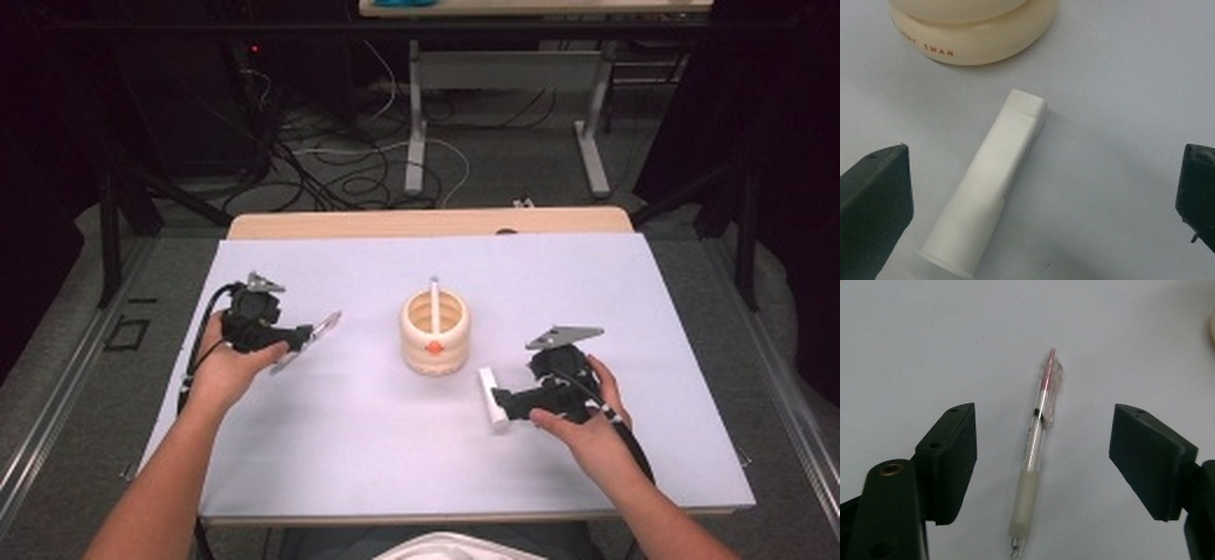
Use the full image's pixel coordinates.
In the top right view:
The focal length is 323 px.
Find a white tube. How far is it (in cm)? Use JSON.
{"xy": [989, 191], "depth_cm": 13.6}
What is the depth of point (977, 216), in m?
0.132
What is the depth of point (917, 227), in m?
0.152
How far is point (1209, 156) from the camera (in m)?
0.083
